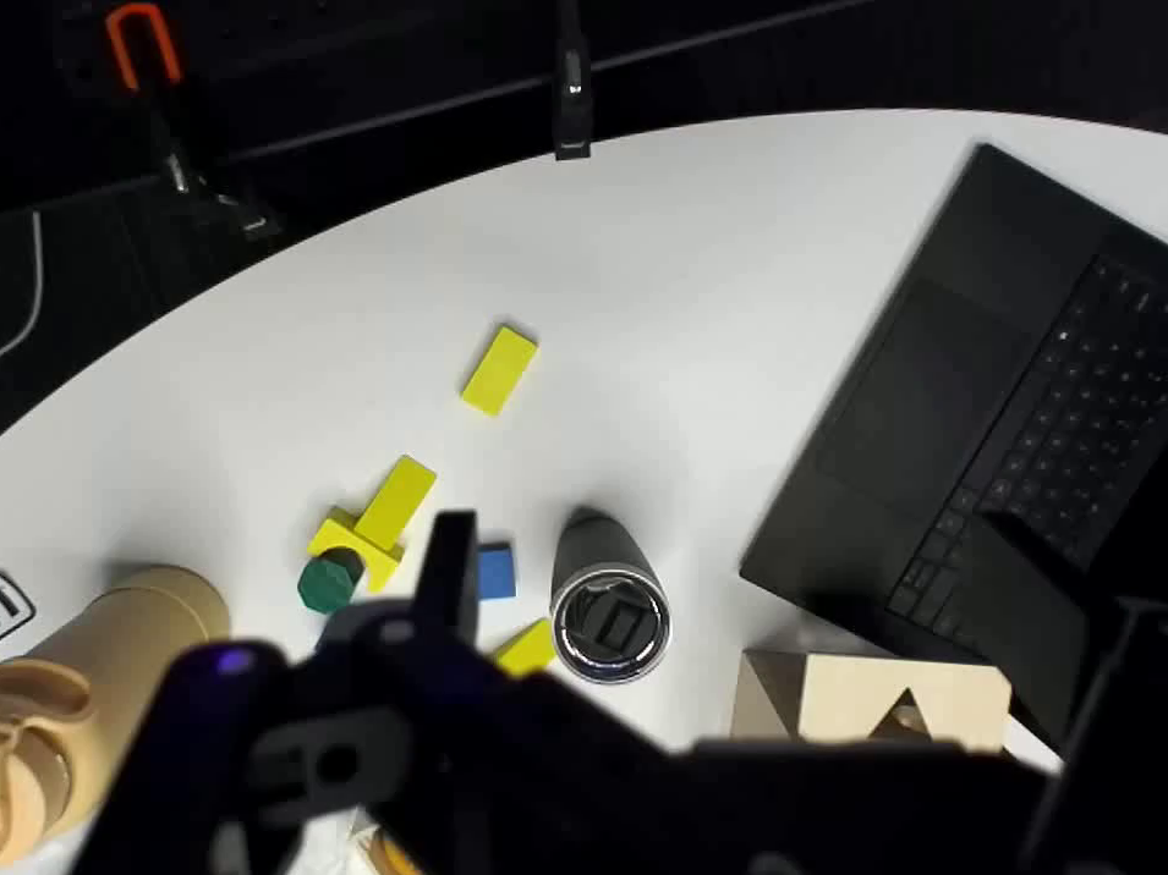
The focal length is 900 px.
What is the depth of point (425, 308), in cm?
63.2
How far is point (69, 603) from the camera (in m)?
0.659
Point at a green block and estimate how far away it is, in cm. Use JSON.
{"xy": [328, 583], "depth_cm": 62.0}
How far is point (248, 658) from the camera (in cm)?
10.7
